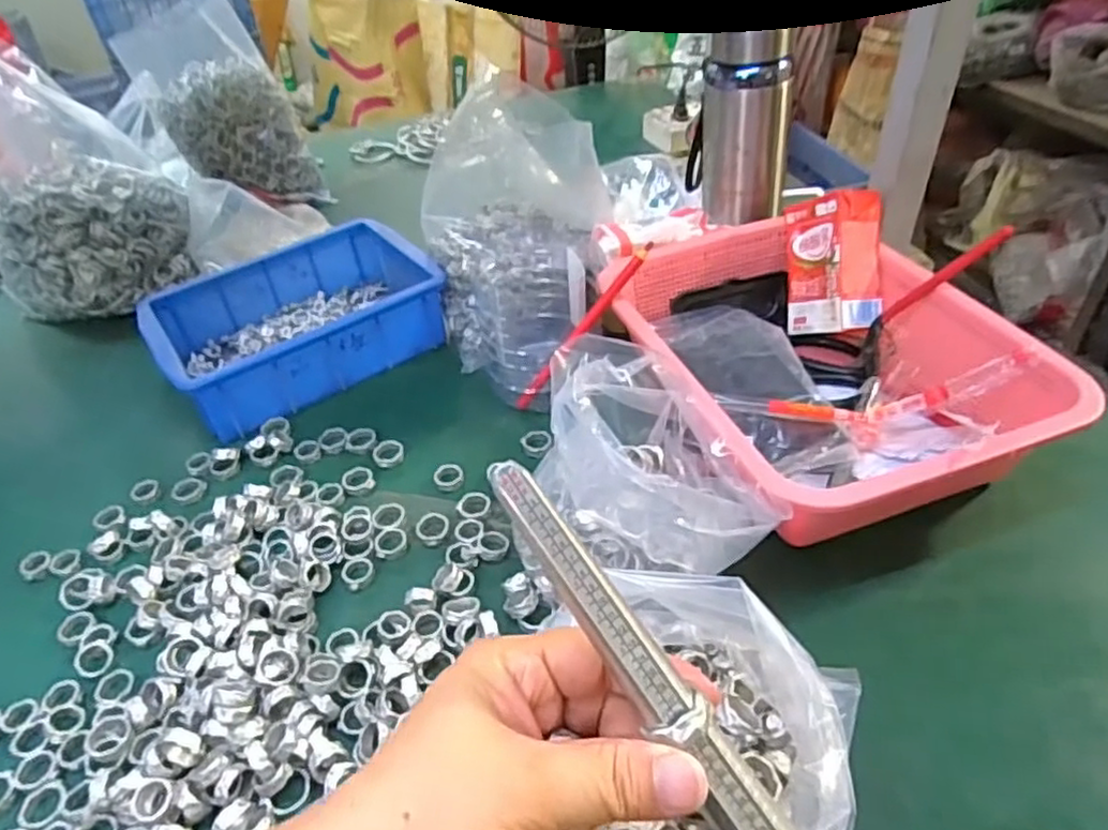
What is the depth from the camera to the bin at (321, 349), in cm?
67.4
